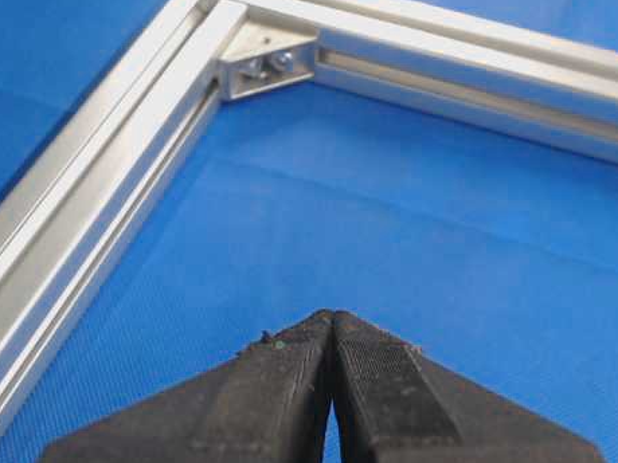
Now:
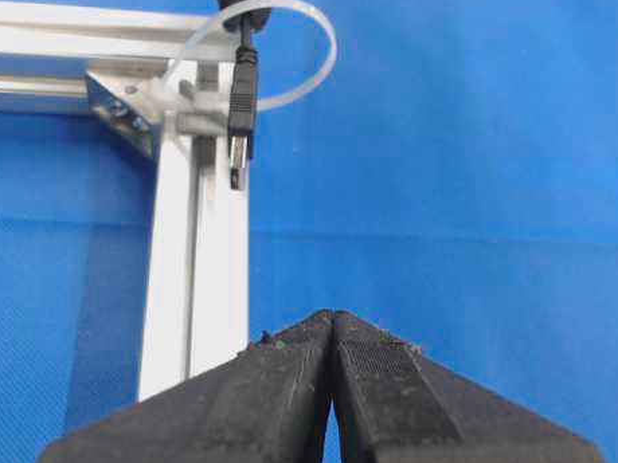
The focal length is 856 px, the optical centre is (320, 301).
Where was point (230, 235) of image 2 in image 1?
out of view
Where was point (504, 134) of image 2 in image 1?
out of view
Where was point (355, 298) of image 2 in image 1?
out of view
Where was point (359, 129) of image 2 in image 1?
out of view
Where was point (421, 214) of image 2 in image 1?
out of view
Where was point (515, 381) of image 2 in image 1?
out of view
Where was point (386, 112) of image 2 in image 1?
out of view
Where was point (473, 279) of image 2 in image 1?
out of view
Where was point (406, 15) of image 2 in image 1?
out of view
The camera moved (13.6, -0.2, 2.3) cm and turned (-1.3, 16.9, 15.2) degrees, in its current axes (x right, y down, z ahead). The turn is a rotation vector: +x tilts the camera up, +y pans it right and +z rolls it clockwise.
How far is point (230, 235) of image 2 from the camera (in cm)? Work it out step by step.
Match in image 1: out of view, so can't triangulate
Depth ≈ 27.4 cm
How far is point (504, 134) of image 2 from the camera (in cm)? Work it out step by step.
Match in image 1: out of view, so can't triangulate
Depth ≈ 35.8 cm
